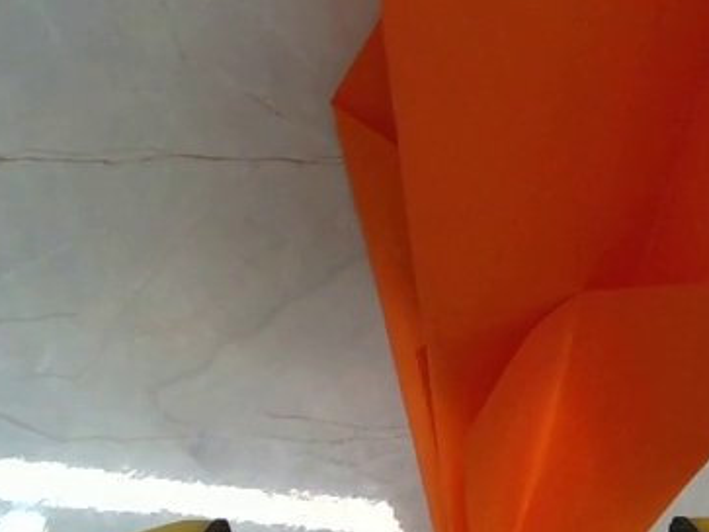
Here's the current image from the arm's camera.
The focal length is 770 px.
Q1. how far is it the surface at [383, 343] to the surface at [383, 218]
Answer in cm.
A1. 2.4 centimeters

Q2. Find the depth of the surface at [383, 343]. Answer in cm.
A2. 14.7 centimeters

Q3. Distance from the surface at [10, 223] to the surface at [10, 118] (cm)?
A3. 1.8 centimeters

